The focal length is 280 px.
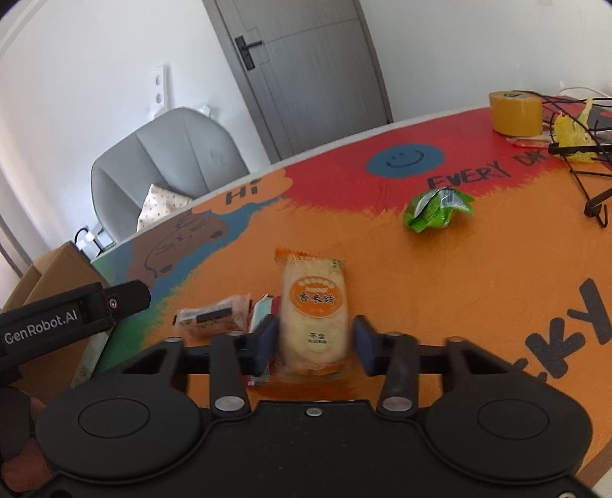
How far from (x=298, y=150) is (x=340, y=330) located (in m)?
1.775

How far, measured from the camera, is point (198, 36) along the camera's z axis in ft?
3.912

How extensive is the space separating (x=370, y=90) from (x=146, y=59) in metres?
1.419

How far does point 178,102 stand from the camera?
1.411 m

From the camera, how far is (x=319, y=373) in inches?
4.66

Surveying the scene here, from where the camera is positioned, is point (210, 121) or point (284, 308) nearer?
point (284, 308)

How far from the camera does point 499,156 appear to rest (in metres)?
0.255

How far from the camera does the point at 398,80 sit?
1.335 metres

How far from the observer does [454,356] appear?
0.076 m

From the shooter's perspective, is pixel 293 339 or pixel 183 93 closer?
pixel 293 339

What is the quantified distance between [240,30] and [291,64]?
383 mm

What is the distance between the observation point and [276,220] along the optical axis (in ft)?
0.950

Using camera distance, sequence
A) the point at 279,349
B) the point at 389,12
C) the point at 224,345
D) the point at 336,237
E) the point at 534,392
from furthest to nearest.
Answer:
1. the point at 389,12
2. the point at 336,237
3. the point at 279,349
4. the point at 224,345
5. the point at 534,392

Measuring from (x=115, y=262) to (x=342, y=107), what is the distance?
5.384 ft

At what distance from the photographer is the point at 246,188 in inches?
15.06

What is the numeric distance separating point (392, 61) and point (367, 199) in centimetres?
148.4

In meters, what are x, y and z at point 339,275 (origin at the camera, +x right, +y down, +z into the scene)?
(0.014, 0.013, 0.158)

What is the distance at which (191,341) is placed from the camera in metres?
0.189

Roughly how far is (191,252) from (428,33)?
3.923ft

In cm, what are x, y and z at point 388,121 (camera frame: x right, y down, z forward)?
(49.2, -87.2, 171.8)

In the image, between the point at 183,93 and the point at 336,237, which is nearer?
the point at 336,237

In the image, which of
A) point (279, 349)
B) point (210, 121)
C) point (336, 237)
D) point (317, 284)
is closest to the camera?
point (279, 349)

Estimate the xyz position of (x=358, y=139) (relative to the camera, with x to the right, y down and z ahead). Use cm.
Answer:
(6.6, -16.7, 39.6)
